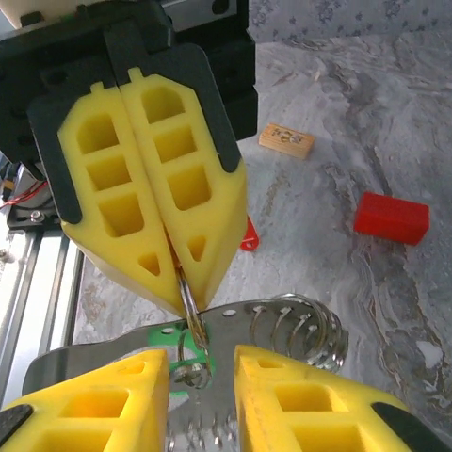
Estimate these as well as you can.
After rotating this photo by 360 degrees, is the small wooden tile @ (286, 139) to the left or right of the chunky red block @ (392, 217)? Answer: Left
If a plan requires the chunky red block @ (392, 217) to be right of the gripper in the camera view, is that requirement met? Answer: Yes
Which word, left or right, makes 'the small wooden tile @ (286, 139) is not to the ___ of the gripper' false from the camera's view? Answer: Right
